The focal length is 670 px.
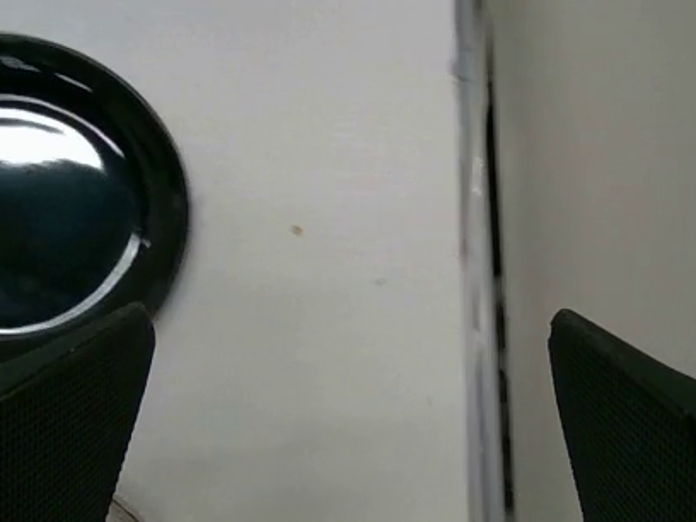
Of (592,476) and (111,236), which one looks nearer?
(592,476)

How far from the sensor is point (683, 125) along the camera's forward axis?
27.5 centimetres

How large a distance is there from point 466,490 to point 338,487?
0.07 m

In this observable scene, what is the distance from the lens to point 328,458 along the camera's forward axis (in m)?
0.34

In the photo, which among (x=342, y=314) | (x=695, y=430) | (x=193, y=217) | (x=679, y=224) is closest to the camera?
(x=695, y=430)

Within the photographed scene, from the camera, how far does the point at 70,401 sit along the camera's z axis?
0.11 m

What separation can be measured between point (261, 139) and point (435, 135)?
98 mm

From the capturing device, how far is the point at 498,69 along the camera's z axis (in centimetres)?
39.5

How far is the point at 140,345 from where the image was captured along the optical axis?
5.68 inches

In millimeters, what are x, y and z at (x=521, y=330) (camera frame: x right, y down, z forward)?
(102, 41, 390)

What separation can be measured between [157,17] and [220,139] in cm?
6.5

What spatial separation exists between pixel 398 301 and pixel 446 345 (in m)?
0.04

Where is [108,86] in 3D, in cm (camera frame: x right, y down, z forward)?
(-10.5, -7.7, 29.5)

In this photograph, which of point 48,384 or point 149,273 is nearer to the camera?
point 48,384

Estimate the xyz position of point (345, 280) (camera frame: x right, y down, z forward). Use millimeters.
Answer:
(-1, 10, 348)

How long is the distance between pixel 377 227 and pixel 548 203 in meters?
0.10

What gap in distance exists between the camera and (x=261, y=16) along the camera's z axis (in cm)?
34.0

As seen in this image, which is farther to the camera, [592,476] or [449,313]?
[449,313]

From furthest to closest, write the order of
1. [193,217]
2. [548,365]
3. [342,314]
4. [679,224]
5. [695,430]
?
[548,365] > [342,314] > [193,217] > [679,224] > [695,430]

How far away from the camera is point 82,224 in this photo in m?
0.30

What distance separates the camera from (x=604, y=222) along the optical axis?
12.69 inches

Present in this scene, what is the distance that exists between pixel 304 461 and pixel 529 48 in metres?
0.25

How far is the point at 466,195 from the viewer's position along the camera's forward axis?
37.6cm
